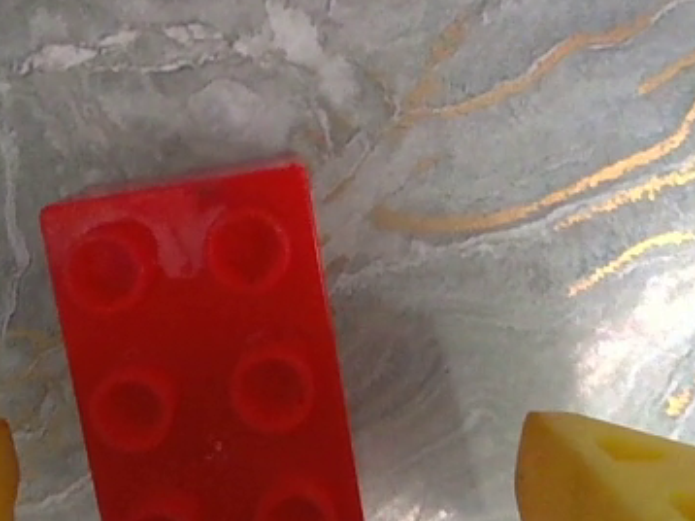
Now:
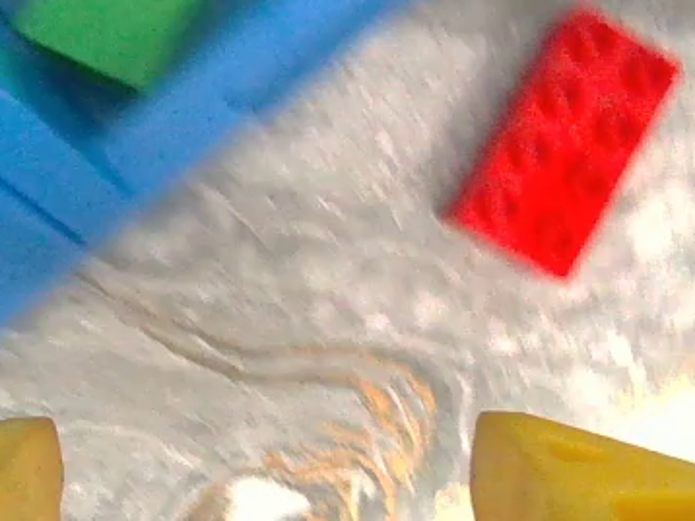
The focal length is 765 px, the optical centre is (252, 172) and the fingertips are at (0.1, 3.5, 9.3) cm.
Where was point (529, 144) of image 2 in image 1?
out of view
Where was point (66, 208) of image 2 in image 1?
out of view
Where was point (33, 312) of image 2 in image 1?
out of view
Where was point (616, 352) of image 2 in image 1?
[289, 43]
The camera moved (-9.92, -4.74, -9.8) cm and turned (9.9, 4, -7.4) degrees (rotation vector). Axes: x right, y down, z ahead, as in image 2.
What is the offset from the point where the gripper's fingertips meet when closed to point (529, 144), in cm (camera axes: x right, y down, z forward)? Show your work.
Match in image 1: out of view, so can't triangulate
Depth by eye ≈ 18.8 cm
Right of the camera = (x − centre x) × depth / focal length = (529 − 252) × 18.8 / 765 = 6.8 cm
Down from the camera = (y − centre y) × depth / focal length = (144 − 172) × 18.8 / 765 = -0.7 cm
From the fingertips = (right, down, depth) − fingertips = (6.8, -0.7, 18.8) − (0.1, 3.5, 9.3) = (6.7, -4.2, 9.5) cm
If I closed now, would that point be between the fingertips? no
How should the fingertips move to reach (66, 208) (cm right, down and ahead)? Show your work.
Match in image 1: out of view, so can't triangulate
Depth by eye ≈ 13.8 cm
Right of the camera = (x − centre x) × depth / focal length = (66 − 252) × 13.8 / 765 = -3.4 cm
Down from the camera = (y − centre y) × depth / focal length = (208 − 172) × 13.8 / 765 = 0.6 cm
From the fingertips = (right, down, depth) − fingertips = (-3.4, 0.6, 13.8) − (0.1, 3.5, 9.3) = (-3.5, -2.9, 4.5) cm
If I closed now, would that point be between the fingertips? no
